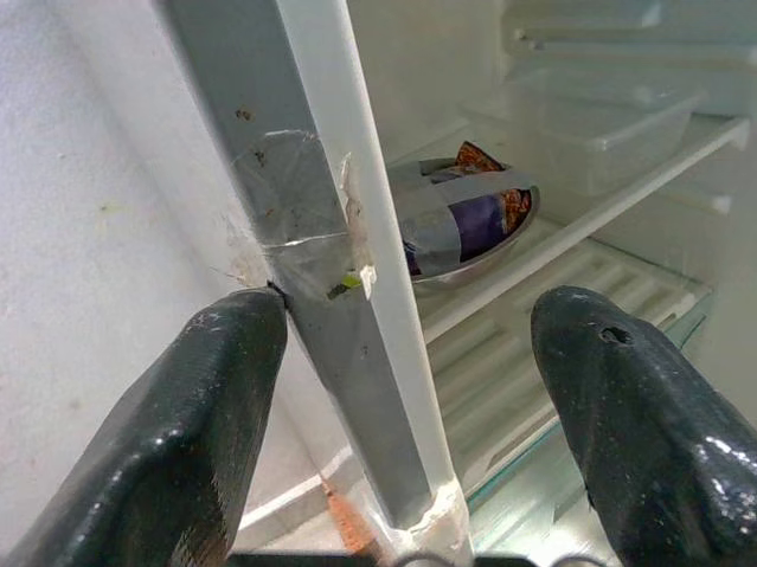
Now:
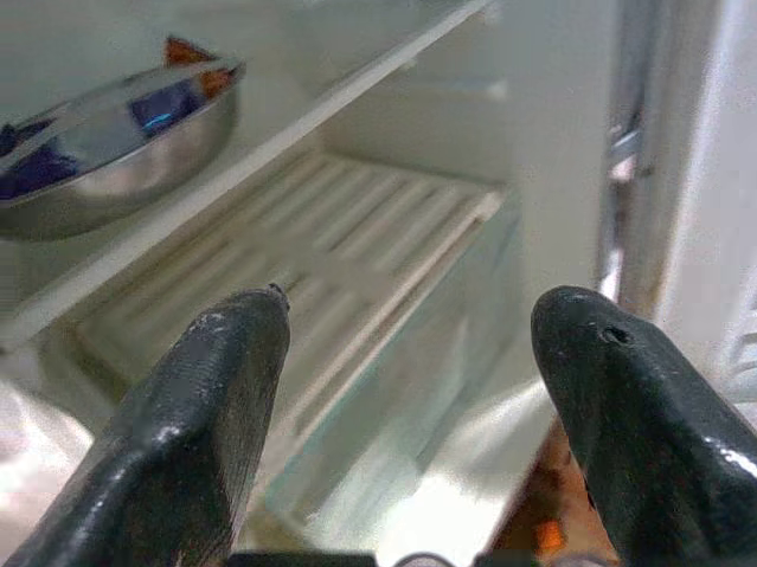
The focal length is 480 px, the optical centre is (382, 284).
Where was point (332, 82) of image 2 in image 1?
[595, 200]
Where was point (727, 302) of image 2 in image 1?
out of view
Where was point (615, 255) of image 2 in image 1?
out of view
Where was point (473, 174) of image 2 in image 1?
[669, 265]
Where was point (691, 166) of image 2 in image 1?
out of view
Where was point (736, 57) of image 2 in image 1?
out of view
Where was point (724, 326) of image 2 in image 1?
out of view
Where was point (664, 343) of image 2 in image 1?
on the gripper
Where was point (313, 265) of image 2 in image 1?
[515, 324]
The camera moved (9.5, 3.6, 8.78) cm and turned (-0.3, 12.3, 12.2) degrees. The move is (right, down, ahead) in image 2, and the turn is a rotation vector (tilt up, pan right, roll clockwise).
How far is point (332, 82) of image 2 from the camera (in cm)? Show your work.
Match in image 1: (595, 200)
Lens distortion: small
Without the rotation = (595, 200) rotated by (0.3, -12.3, -12.2) degrees = (461, 173)
Parallax in x = 461 - 332 = 129 px
Pixels from centre = 461 - 382 = 79 px
Depth = (focal length * move right - pixels from centre * move ahead) / parallax = (480 * 9.5 - 79 * 8.78) / 129 = (4560 - 693.62) / 129 = 3866.38 / 129 = 30.0 cm
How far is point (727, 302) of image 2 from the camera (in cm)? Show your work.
Match in image 1: out of view, so can't triangulate
Depth by eye: about 38.5 cm
